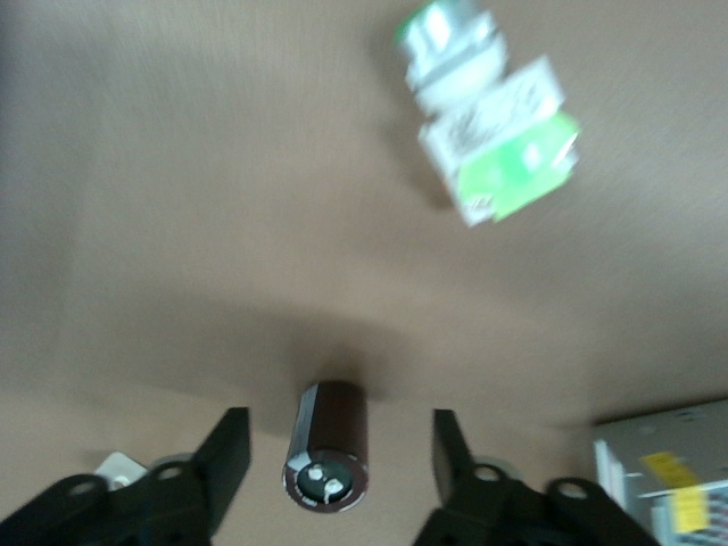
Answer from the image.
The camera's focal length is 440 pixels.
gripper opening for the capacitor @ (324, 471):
2.7 cm
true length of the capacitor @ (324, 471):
4.9 cm
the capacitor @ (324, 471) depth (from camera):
14.8 cm
